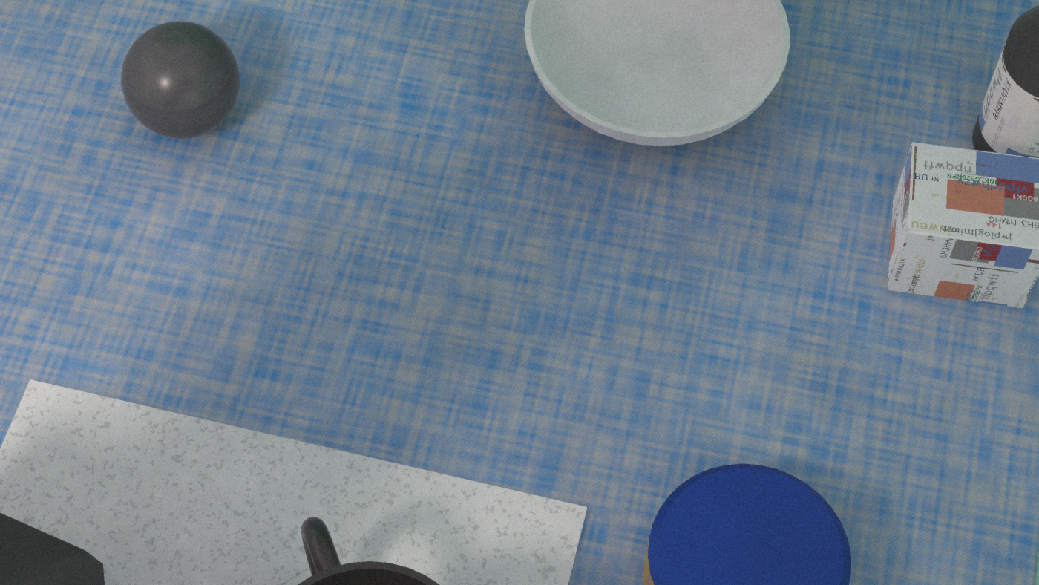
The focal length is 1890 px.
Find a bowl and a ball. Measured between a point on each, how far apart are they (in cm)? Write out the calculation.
Bowl: at (658, 63), depth ≈ 96.0 cm
Ball: at (180, 79), depth ≈ 89.1 cm
Offset across the image ≈ 23.0 cm
Depth offset = 96.0 - 89.1 = 6.9 cm
Total distance = sqrt(offset across the image^2 + depth offset^2) = sqrt(23.0^2 + 6.9^2) = 24.0 cm
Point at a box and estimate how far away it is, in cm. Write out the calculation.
Position in the image: (965, 226)
Edge pixels: (957, 299), (976, 151)
Size in the image = sqrt((976 - 957)^2 + (299 - 151)^2) = 149 px
True size ≈ 7.0 cm
Depth = focal length * true size / size in the image = 1890 * 7.0 / 149 = 88.8 cm
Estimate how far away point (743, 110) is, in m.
0.91
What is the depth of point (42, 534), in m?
0.69
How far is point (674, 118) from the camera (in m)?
0.94
